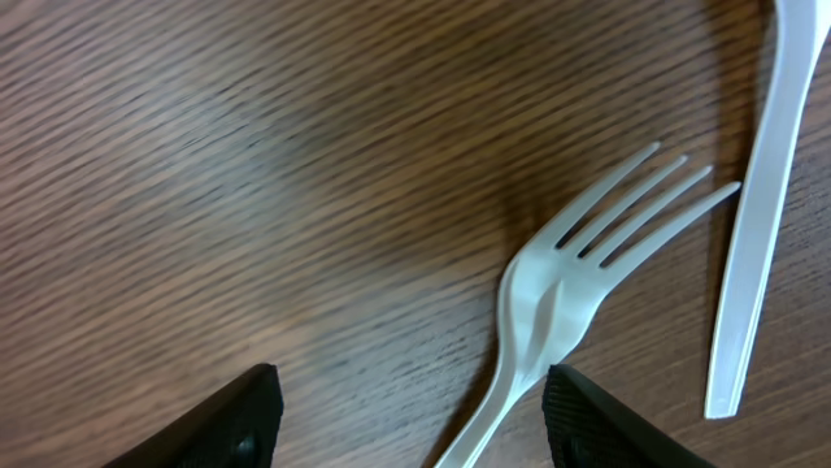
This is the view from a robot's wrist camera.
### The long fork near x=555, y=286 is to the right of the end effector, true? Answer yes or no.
yes

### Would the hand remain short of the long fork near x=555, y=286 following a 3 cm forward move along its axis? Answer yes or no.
no

